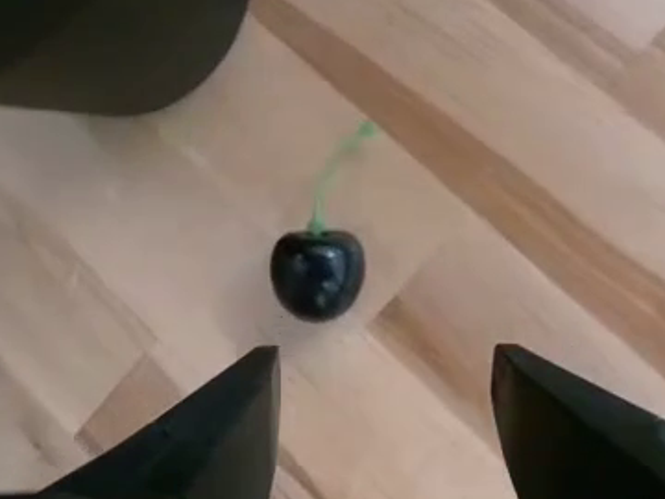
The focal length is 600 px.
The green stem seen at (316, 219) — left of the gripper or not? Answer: Yes.
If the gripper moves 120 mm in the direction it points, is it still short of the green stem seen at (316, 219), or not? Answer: No.
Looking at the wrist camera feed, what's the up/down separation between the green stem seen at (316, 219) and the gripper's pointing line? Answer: Move 9 mm up.
